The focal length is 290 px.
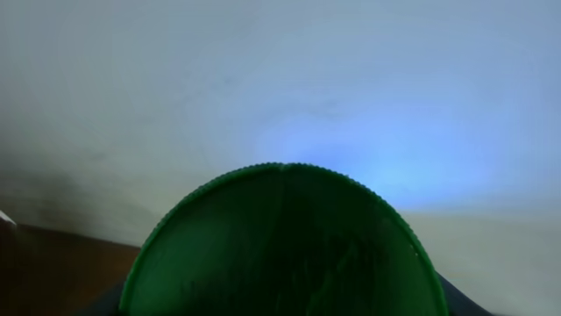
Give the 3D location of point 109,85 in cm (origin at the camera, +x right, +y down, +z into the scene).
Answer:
(-15.1, -6.4, 25.2)

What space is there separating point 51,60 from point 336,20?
267mm

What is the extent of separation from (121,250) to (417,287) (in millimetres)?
474

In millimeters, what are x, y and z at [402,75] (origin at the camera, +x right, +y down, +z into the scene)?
(68, -45, 155)

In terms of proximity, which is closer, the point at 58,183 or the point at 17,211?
the point at 58,183

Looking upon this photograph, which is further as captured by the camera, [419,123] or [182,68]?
[182,68]

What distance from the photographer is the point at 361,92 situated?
0.169m

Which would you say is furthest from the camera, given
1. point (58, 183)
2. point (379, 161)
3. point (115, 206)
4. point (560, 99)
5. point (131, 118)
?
point (58, 183)

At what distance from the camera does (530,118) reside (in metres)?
0.143

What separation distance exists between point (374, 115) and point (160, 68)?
162mm

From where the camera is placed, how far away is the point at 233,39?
181 mm

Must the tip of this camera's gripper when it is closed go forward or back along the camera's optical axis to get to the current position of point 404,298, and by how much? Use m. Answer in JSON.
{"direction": "back", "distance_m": 0.022}

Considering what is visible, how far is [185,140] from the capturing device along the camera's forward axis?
0.829 feet

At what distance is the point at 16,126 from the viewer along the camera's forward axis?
0.358m

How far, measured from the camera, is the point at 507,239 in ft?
0.618

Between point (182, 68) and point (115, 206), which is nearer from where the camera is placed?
point (182, 68)

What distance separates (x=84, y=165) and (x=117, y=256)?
16.4 centimetres

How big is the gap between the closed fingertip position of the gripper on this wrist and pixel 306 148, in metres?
0.122

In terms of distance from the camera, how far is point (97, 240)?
0.481m

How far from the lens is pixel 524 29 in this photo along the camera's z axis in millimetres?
125

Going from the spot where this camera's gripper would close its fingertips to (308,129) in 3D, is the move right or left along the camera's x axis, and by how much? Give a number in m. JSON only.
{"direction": "right", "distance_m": 0.021}

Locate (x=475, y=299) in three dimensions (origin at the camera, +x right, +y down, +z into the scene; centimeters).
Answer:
(16.2, 11.7, 23.1)

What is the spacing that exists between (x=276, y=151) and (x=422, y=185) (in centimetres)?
10.4

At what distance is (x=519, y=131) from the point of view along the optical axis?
148mm

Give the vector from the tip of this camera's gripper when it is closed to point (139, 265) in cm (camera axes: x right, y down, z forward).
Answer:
(-3.7, -0.5, -1.8)

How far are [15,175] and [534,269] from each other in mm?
656

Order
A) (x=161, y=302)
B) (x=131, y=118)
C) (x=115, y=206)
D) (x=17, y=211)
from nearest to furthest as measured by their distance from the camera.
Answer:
1. (x=161, y=302)
2. (x=131, y=118)
3. (x=115, y=206)
4. (x=17, y=211)
